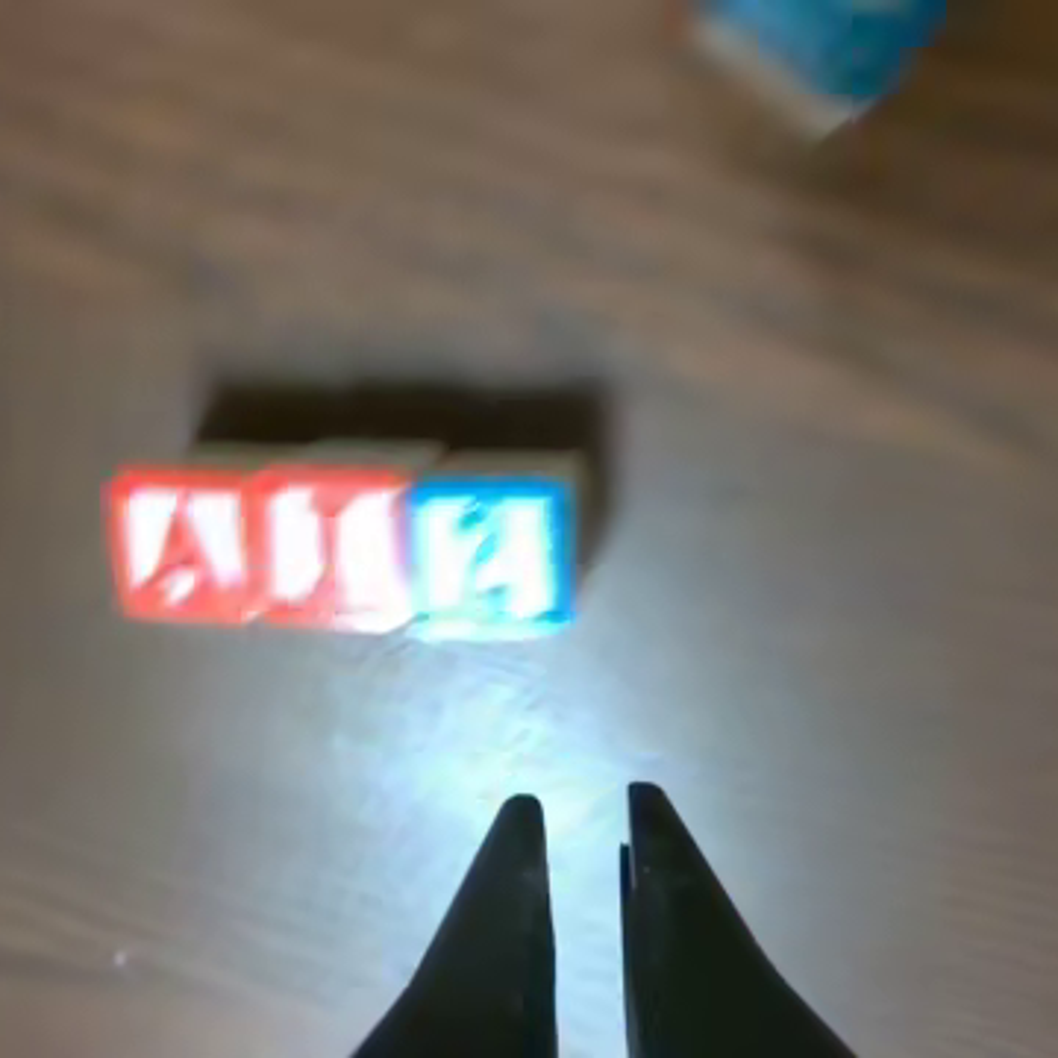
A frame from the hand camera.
**Planning a pinch grasp on the blue block @ x=489, y=518: how wide is it?
A. 3.1 centimeters
B. 1.7 centimeters**
A

**From this vantage point, how far off is the blue block @ x=489, y=518?
A. 24.5 centimeters
B. 17.2 centimeters**
B

